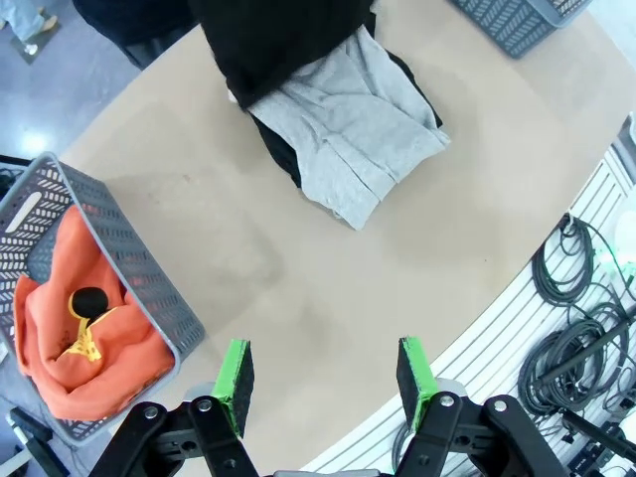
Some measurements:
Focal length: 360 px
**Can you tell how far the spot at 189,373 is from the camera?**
That's 45.0 centimeters.

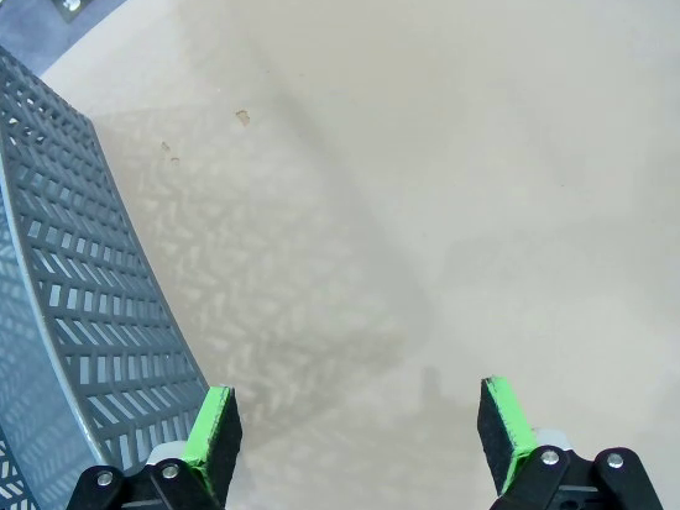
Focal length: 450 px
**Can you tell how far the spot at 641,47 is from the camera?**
That's 24.6 centimeters.

